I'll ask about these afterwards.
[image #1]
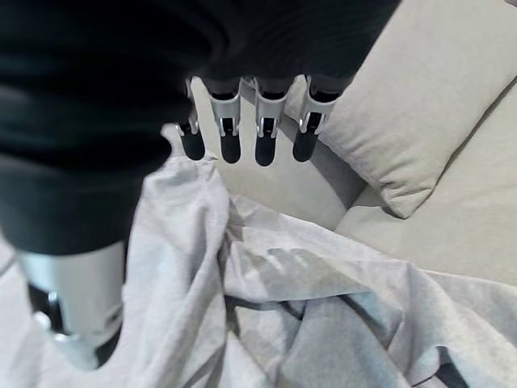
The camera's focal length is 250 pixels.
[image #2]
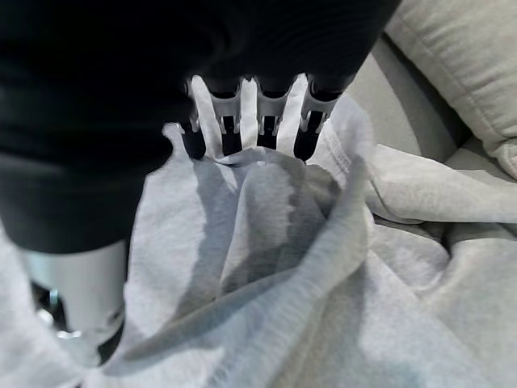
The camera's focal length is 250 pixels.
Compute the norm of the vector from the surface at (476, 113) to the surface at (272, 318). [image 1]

37.7 cm.

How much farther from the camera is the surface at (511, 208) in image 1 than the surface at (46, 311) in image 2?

18.9 cm.

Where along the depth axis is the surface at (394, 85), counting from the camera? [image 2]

39.1 cm.

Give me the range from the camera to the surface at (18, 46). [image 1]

3.7 cm.

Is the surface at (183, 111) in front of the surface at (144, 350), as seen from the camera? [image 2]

Yes.

